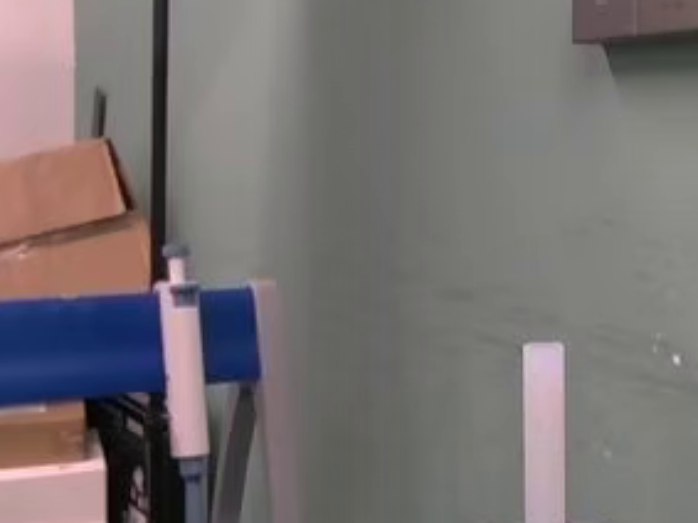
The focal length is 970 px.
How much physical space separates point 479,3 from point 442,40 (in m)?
0.082

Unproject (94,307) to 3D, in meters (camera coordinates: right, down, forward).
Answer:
(-0.171, 0.030, 0.695)

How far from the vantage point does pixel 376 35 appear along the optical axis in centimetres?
127.1

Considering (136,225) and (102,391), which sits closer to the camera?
(102,391)

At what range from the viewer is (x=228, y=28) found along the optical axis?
5.557ft

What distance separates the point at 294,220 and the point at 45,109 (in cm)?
131.4

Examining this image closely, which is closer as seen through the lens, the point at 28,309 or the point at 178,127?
the point at 28,309

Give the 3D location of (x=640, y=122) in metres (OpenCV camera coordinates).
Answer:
(0.268, -0.129, 0.867)

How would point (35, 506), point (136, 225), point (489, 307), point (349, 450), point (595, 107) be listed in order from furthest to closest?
1. point (136, 225)
2. point (35, 506)
3. point (349, 450)
4. point (489, 307)
5. point (595, 107)

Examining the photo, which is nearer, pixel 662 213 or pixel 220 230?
pixel 662 213

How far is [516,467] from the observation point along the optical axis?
3.489 feet

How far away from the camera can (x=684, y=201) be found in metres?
0.828

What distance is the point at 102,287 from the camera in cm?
185.0

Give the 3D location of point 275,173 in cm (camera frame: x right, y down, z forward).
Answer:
(-11.3, -14.0, 156.5)

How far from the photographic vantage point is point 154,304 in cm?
71.3

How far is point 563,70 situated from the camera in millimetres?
955

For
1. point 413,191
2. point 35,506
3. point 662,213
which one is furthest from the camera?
point 35,506

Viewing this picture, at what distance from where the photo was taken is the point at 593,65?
36.03 inches

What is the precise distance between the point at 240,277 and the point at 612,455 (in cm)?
90.8

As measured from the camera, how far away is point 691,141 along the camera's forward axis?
0.814 m

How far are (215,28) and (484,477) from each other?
0.994 m

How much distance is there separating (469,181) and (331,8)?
0.407 meters

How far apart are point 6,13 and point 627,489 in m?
2.122
